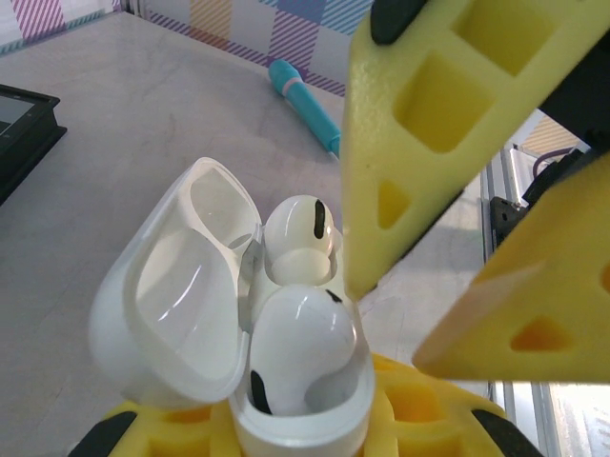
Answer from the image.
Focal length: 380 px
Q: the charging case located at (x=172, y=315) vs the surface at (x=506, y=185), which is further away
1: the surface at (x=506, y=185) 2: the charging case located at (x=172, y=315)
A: 1
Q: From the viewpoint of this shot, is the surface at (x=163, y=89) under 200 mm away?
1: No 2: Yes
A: 1
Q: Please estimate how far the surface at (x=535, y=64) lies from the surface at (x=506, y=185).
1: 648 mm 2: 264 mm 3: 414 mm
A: 1
